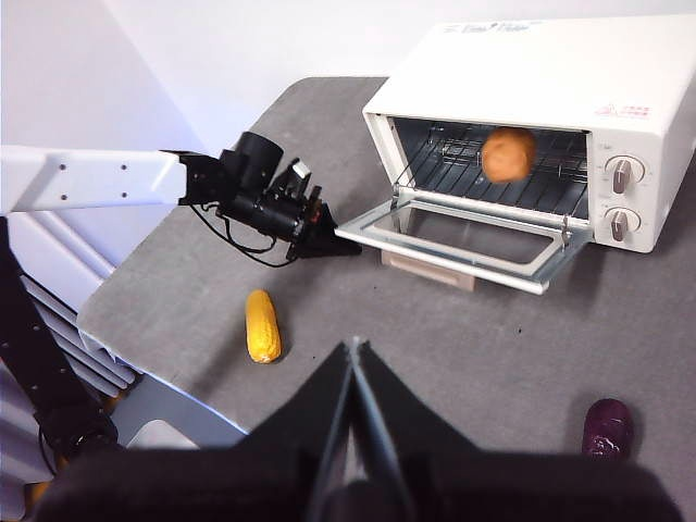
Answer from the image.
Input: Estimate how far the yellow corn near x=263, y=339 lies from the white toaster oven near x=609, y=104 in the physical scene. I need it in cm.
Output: Estimated: 50.4 centimeters.
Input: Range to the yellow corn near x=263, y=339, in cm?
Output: It's about 68.3 centimeters away.
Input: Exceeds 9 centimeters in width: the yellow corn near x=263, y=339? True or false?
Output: false
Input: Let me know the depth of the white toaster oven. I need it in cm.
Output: 49.3 centimeters or so.
